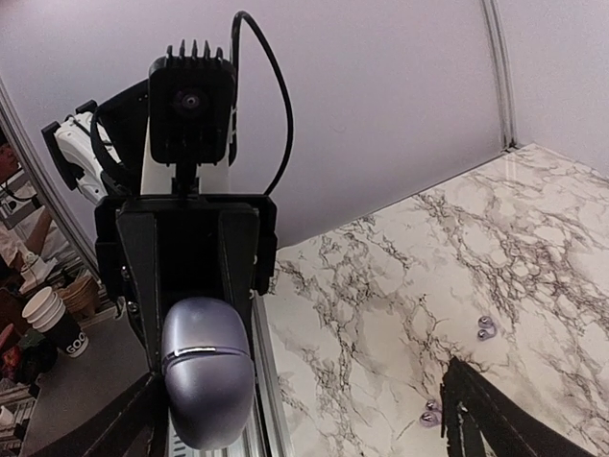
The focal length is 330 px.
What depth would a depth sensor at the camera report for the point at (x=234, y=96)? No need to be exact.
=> 13 cm.
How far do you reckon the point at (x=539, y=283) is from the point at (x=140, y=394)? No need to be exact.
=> 46 cm.
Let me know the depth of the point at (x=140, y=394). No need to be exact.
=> 7 cm.
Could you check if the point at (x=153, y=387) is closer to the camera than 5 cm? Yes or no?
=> No.
